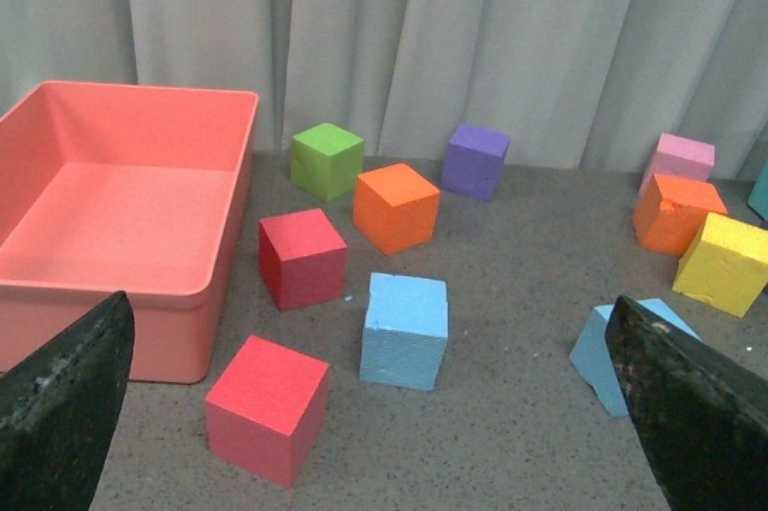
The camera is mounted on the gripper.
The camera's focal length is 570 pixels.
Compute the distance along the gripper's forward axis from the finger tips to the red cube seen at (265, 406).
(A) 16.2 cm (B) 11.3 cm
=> (A)
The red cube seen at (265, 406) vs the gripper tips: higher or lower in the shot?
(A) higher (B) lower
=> (B)
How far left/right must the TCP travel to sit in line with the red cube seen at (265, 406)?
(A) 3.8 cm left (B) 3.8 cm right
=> (A)
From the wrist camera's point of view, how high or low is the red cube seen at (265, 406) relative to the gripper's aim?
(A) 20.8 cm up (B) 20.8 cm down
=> (B)
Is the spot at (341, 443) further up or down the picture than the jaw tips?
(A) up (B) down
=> (B)
